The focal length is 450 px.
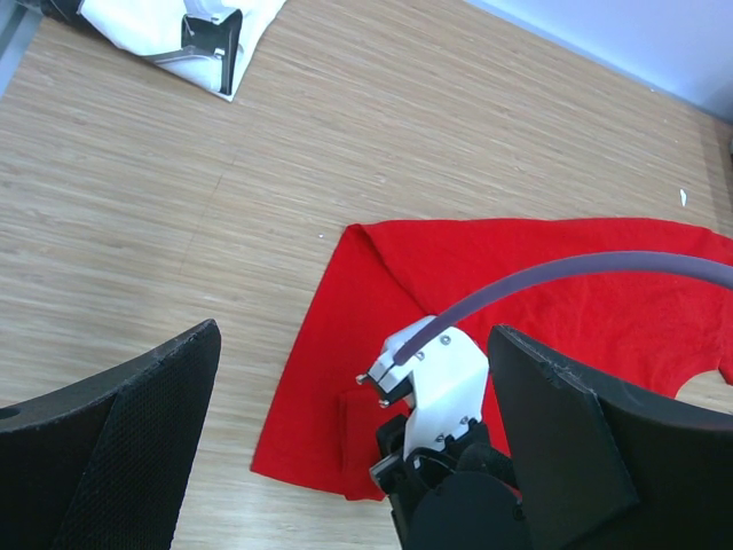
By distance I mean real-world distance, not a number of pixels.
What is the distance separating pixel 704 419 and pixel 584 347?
469mm

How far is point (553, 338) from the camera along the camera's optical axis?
48.5 cm

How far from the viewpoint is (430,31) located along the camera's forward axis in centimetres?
56.5

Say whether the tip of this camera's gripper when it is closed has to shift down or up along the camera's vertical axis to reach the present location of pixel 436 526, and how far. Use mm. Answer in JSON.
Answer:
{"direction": "down", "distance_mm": 76}

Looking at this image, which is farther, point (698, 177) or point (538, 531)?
point (698, 177)

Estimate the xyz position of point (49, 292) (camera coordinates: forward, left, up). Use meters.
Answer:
(0.334, 0.239, -0.011)

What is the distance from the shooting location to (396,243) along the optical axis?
17.78 inches

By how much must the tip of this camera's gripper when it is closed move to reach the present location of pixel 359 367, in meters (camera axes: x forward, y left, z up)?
(0.251, 0.004, -0.062)

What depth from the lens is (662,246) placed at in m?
0.596

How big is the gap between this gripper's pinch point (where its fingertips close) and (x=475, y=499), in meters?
0.079

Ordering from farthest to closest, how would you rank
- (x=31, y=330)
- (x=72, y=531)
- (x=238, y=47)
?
(x=238, y=47) > (x=31, y=330) > (x=72, y=531)

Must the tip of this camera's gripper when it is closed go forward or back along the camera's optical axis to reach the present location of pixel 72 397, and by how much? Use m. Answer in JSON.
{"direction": "back", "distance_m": 0.065}

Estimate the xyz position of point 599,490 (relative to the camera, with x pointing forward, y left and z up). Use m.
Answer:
(0.083, -0.043, -0.040)

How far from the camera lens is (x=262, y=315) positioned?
1.265ft

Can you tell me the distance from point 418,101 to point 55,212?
38.3 centimetres

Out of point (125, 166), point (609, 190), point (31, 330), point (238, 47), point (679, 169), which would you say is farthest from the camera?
point (679, 169)

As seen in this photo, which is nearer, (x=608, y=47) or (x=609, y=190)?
(x=609, y=190)

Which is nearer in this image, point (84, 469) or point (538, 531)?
point (84, 469)

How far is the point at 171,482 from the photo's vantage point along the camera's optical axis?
11.1cm

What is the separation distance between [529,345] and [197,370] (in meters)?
0.094

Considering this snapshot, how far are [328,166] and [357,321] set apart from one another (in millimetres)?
160

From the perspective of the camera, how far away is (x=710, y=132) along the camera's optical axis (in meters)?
0.730

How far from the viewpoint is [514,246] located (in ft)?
1.655

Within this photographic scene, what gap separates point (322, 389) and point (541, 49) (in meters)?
0.567

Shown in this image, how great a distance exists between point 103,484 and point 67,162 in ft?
1.221

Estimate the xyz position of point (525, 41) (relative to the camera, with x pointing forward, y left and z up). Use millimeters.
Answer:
(627, -222, 332)

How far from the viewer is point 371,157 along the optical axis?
1.560 feet
